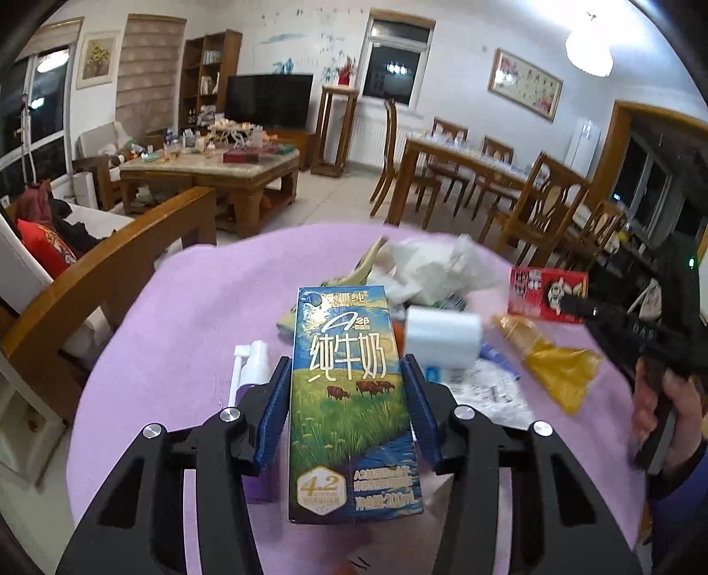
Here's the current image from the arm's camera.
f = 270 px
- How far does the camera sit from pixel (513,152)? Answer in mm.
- 2935 millimeters
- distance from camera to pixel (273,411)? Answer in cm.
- 8.5 centimeters
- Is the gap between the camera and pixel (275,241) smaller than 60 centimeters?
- yes
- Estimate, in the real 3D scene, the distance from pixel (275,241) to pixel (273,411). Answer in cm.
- 31.1 centimeters
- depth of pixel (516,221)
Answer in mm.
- 1734 millimeters
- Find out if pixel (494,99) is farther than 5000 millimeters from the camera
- no
